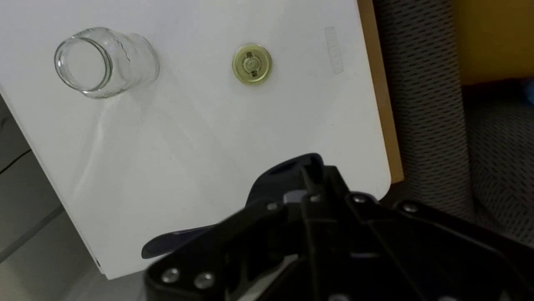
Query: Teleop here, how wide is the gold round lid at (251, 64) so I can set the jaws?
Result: Roughly 6.6 cm.
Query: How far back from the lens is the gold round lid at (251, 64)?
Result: Roughly 51.8 cm.
